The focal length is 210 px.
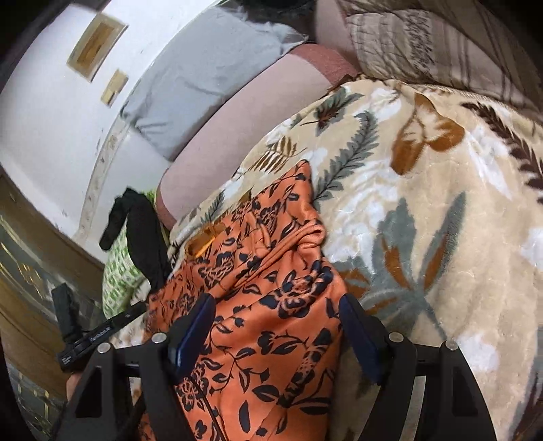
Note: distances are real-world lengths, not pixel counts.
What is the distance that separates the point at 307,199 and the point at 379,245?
114 millimetres

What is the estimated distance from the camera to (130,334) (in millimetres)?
547

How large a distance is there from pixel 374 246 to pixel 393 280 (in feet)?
0.13

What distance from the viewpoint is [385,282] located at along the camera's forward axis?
14.7 cm

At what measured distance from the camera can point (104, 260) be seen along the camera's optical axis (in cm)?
105.8

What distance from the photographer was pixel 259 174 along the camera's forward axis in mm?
444

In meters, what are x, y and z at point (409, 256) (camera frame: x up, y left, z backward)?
(-0.014, -0.107, -0.141)

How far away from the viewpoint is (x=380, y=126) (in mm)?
257

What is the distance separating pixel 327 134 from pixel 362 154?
13.4cm

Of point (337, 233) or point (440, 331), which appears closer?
point (440, 331)

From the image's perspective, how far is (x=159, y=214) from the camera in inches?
25.54

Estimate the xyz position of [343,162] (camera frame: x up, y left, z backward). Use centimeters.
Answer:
(11.1, -10.0, -27.7)

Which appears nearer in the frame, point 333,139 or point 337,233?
point 337,233

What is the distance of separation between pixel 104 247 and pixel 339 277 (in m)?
0.89

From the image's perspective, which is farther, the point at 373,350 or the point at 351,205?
the point at 351,205

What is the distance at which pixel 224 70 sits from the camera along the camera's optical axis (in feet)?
1.48

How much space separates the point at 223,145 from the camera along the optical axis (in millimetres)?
500
